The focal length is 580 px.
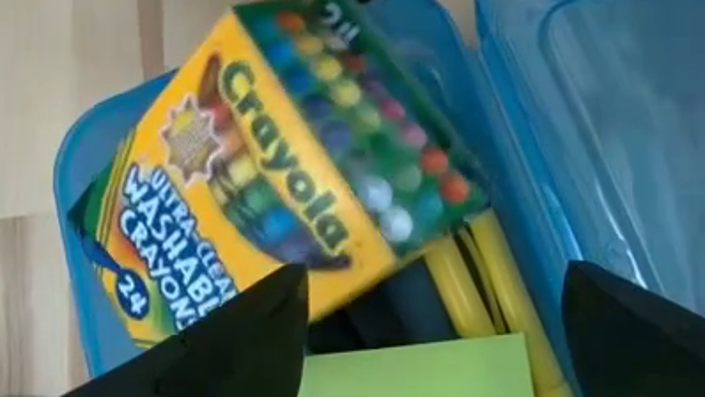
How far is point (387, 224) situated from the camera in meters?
0.138

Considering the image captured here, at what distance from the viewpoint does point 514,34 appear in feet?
0.609

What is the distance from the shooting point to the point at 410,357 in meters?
0.170

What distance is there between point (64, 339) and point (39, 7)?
14.5cm

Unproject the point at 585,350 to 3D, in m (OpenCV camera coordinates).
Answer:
(0.038, 0.025, 0.092)

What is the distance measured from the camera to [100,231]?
0.171 m

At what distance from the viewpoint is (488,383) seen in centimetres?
16.2

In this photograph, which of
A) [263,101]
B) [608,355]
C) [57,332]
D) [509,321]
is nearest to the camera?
[608,355]

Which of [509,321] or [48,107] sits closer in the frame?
[509,321]

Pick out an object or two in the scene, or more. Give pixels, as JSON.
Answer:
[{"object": "crayon box", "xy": [275, 195]}]

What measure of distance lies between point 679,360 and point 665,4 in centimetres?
16.6

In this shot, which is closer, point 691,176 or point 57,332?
point 691,176

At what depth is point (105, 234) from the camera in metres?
0.170

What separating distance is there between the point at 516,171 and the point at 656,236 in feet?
0.165

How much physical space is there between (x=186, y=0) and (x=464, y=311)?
170 millimetres

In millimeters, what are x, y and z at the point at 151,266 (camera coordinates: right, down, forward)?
(-55, 19, 161)

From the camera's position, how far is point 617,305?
3.22 inches

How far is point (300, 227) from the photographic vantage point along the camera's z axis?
0.472ft
